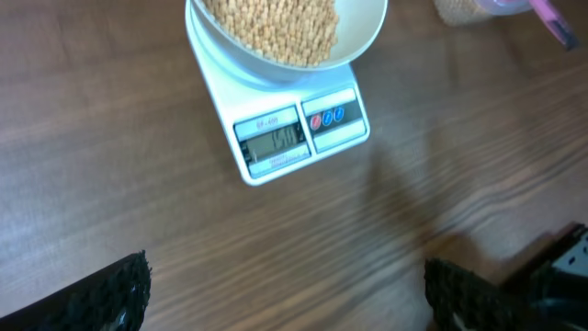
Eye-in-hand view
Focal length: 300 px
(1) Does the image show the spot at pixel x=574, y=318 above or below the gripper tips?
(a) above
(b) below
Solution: b
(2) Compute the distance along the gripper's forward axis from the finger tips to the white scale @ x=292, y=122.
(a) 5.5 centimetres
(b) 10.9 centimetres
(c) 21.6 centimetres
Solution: c
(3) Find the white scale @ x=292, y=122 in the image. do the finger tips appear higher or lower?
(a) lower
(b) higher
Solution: a
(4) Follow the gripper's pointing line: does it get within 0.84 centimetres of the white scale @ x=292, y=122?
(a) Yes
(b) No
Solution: b
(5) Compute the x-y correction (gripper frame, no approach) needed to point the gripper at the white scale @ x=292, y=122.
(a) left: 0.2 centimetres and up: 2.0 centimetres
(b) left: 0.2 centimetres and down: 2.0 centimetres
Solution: b
